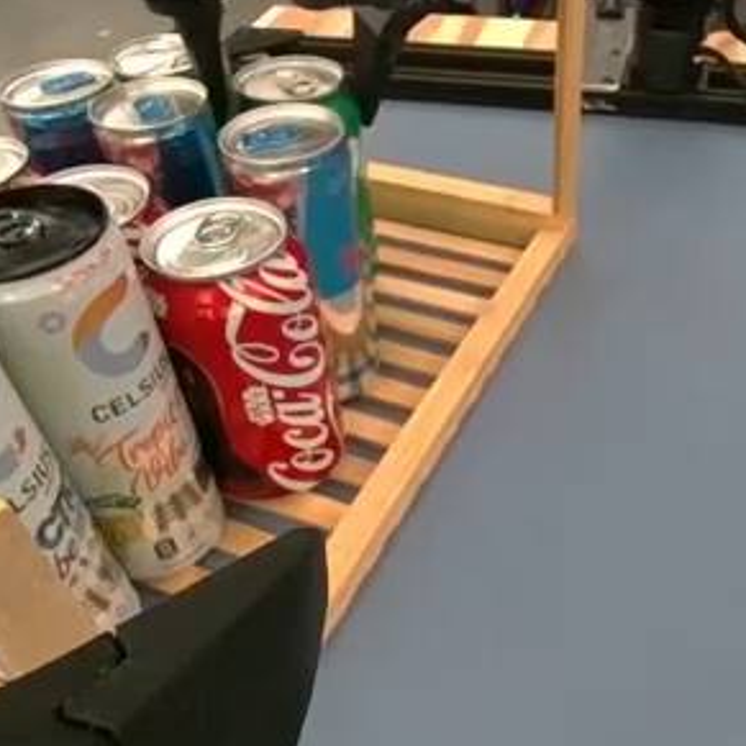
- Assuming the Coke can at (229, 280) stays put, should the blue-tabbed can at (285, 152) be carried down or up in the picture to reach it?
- Down
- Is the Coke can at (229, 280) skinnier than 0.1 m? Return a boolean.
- True
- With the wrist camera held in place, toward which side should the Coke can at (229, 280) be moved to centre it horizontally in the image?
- Right
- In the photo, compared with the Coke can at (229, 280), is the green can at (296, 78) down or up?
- Up
